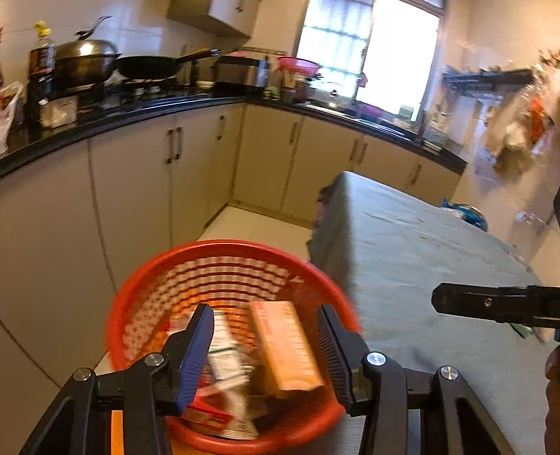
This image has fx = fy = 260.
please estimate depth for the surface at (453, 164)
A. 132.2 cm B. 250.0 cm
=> A. 132.2 cm
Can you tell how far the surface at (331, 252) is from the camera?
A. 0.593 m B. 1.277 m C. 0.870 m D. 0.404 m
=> D. 0.404 m
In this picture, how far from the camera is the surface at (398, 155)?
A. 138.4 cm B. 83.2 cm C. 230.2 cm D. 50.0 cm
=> A. 138.4 cm
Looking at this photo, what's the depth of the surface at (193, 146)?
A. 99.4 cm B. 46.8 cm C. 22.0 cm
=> A. 99.4 cm
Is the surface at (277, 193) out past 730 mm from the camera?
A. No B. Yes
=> B. Yes
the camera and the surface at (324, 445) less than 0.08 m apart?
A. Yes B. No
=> B. No
